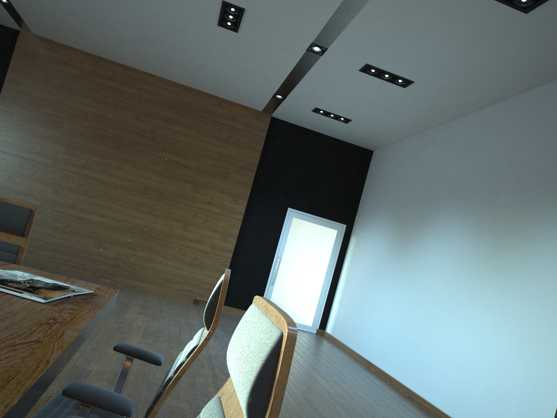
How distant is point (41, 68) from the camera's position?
8074 mm

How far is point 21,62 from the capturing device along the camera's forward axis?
802 centimetres

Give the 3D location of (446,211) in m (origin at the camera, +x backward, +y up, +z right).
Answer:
(-6.23, 0.26, 2.18)

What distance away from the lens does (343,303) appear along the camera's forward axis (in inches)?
344

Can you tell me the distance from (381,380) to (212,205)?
420cm

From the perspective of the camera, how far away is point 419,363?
19.2 ft

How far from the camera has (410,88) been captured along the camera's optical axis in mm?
6097

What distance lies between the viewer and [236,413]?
990 mm

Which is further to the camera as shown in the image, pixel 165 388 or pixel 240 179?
pixel 240 179

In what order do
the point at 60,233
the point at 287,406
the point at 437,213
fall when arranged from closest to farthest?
the point at 287,406, the point at 437,213, the point at 60,233

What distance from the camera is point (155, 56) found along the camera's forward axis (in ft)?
24.6

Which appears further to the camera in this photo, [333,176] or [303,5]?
[333,176]

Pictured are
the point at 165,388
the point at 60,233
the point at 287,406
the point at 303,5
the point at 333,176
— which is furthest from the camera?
the point at 333,176

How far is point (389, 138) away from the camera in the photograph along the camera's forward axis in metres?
8.36

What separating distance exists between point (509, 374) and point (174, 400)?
3.01 meters

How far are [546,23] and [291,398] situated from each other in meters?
3.94

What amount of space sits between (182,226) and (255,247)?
140cm

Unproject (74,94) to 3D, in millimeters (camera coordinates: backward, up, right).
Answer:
(-8188, 2324, -3461)

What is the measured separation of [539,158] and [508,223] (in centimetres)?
72

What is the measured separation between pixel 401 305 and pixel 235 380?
238 inches

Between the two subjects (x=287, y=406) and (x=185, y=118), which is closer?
(x=287, y=406)

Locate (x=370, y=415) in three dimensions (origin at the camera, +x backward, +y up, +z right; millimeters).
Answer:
(-4619, -1760, 879)

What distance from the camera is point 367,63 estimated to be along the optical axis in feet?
18.8
